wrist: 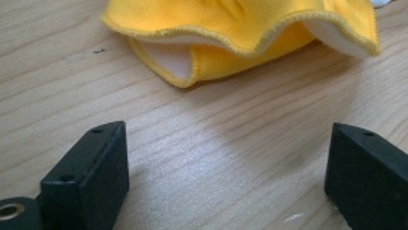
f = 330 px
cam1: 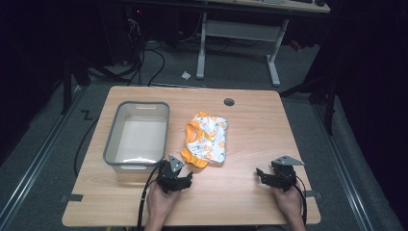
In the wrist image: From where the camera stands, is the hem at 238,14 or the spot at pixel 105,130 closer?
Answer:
the spot at pixel 105,130
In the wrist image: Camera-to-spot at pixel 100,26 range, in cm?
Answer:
14.2 cm
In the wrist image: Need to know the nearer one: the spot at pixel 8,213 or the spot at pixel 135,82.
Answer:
the spot at pixel 8,213
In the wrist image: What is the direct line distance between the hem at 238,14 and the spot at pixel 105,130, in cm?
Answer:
6.0 cm
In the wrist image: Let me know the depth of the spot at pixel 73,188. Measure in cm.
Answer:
6.1 cm
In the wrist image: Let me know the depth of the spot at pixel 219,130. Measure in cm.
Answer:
11.6 cm
